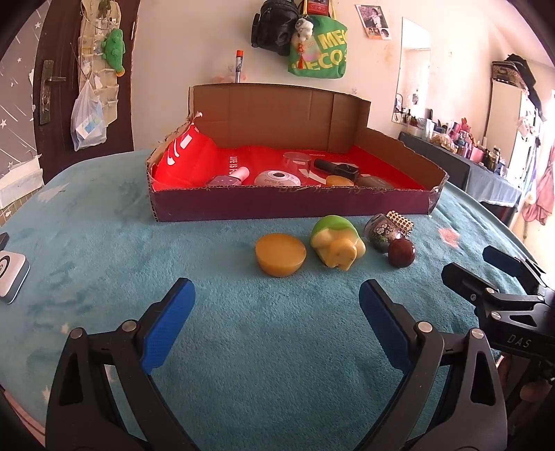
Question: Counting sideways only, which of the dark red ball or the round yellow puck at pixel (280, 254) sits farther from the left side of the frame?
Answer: The dark red ball

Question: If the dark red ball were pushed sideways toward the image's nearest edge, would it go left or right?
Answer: Right

